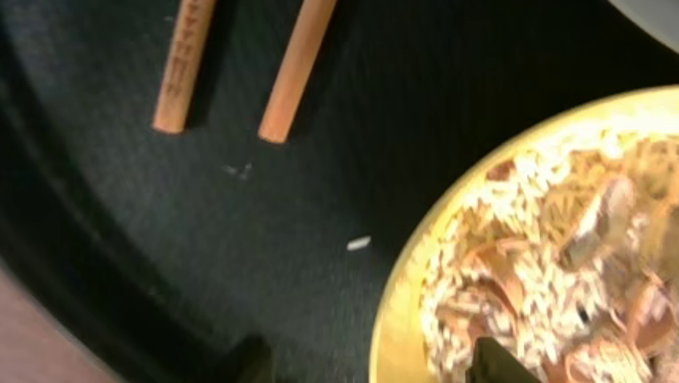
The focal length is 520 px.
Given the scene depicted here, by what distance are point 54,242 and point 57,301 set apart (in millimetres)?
17

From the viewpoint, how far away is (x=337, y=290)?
0.15m

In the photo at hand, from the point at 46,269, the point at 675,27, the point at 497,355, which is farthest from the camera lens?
the point at 46,269

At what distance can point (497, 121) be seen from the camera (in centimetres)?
13.5

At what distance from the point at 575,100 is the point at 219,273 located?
114 mm

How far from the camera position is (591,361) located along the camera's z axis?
0.13 metres

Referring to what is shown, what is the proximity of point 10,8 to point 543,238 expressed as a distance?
0.529 feet

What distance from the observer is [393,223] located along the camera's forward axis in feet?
0.48

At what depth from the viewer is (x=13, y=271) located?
0.15m

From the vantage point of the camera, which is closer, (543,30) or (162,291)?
(543,30)

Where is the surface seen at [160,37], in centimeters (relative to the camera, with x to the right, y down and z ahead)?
(-5.0, -4.3, 14.4)

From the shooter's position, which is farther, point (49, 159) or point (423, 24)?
point (49, 159)

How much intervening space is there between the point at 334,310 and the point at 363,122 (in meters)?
0.06

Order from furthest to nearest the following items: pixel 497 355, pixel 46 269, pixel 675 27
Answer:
1. pixel 46 269
2. pixel 675 27
3. pixel 497 355

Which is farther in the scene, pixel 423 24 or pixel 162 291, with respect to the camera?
pixel 162 291

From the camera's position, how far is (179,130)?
0.483 ft

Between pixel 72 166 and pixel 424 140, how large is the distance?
0.11m

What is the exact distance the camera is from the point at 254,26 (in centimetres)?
13.9

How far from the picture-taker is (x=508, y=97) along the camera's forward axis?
0.436ft

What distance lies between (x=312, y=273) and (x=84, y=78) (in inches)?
3.42

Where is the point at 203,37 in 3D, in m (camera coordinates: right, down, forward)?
(-0.037, -0.042, 0.140)

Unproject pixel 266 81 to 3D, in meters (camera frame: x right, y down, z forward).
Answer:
(-0.020, -0.030, 0.142)

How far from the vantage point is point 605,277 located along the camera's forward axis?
0.13 m
